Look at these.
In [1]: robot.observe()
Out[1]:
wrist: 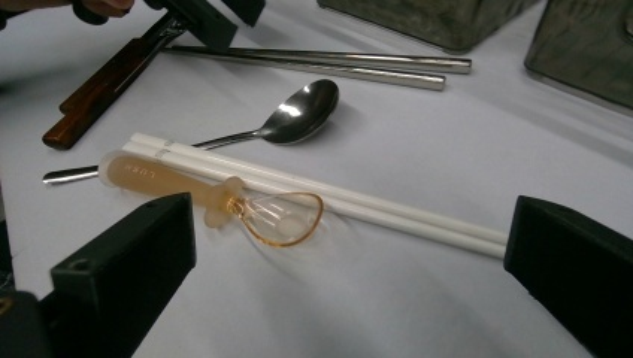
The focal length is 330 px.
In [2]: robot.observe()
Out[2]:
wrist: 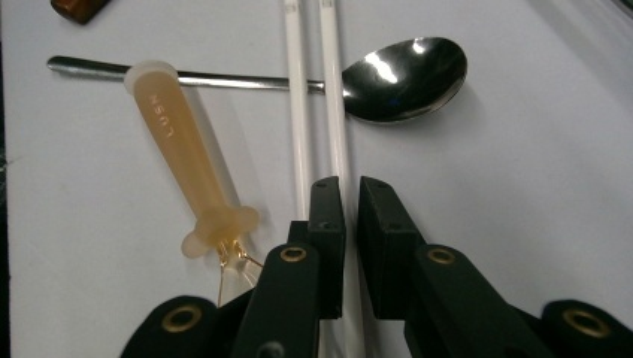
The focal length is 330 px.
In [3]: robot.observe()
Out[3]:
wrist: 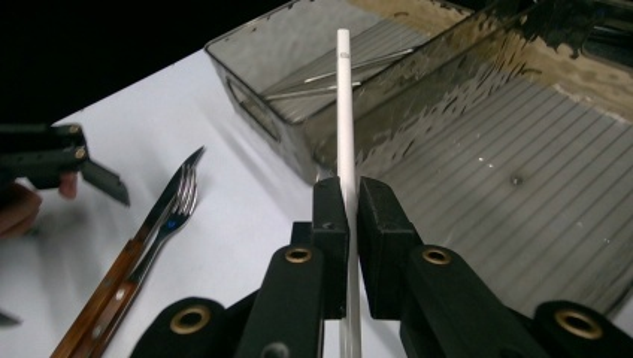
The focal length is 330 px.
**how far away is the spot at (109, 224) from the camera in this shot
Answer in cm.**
29.2

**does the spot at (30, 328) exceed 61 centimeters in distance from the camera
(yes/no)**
no

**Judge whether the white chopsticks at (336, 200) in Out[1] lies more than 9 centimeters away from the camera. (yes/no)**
yes

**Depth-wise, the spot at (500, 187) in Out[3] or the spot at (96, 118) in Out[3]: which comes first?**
spot at (500, 187) in Out[3]

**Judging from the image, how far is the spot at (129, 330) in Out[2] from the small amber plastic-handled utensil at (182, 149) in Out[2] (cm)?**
6.3

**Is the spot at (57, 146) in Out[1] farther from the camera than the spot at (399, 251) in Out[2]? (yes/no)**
yes

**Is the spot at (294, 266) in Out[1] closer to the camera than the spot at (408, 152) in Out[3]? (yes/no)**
yes

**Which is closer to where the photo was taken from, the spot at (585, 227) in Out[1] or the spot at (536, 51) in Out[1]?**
spot at (585, 227) in Out[1]

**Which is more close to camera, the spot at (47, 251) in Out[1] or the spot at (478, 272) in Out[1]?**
spot at (478, 272) in Out[1]

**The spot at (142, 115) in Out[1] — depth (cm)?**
22.5

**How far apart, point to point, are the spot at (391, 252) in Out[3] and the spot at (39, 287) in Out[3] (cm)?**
32.0

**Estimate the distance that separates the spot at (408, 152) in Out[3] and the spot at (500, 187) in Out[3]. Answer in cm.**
7.6

